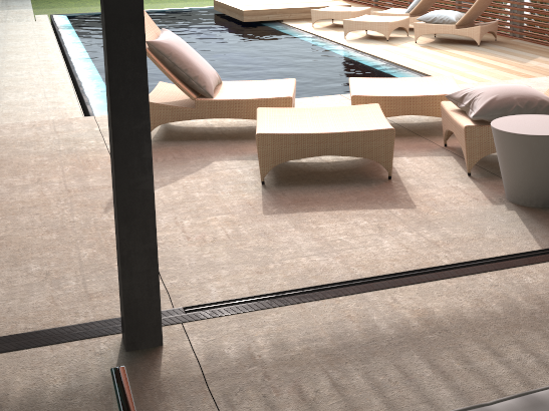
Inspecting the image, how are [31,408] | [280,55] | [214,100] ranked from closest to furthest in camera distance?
[31,408]
[214,100]
[280,55]

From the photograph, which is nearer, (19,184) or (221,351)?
(221,351)

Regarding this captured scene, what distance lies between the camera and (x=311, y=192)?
480 cm

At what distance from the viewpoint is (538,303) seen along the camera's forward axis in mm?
3325

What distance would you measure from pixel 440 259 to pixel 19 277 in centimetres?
177

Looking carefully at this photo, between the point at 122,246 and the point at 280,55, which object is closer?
the point at 122,246

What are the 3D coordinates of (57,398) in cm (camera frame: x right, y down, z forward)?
(-65, 58, 286)

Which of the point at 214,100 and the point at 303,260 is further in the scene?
the point at 214,100

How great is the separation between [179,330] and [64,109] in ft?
19.0

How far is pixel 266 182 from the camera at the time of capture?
5010 millimetres

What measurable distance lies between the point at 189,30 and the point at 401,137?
367 inches

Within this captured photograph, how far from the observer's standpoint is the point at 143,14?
9.20 feet

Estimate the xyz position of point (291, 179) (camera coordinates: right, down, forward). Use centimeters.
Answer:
(10, -15, 504)

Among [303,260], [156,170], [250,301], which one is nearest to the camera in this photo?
[250,301]

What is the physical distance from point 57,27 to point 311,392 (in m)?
13.8

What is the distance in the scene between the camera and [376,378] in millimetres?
2870

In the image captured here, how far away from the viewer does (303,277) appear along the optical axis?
12.2 feet

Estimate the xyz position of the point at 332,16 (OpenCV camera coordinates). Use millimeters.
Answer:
(944, -3083, 14257)

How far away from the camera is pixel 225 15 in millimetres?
16774

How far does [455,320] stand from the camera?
3.23 m

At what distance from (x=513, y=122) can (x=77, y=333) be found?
243 centimetres

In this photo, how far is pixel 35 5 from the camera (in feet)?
90.4

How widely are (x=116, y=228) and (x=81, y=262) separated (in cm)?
101
